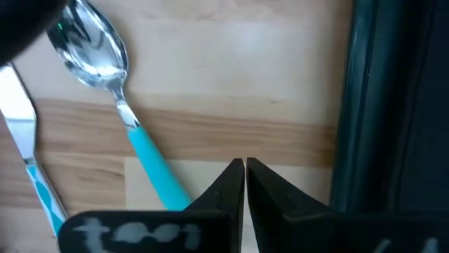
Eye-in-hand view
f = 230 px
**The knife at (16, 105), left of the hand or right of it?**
Left.

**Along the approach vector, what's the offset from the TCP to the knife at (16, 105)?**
0.046 metres.

